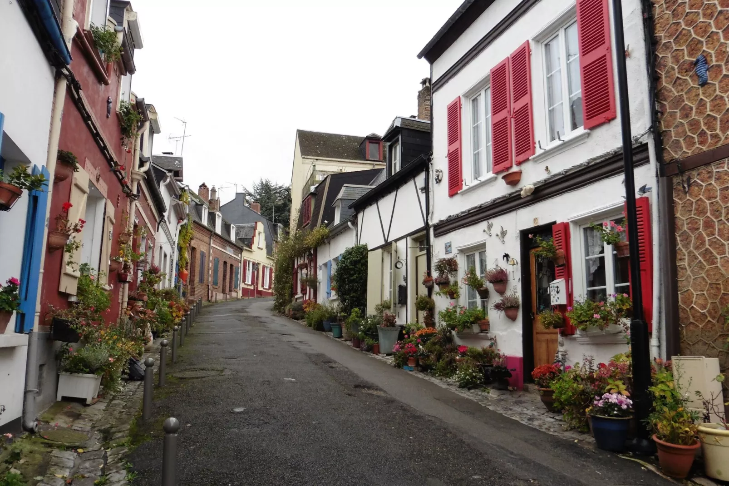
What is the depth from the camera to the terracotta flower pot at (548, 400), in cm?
655.1
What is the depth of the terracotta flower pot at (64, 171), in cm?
603.9
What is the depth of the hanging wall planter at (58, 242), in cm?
584.8
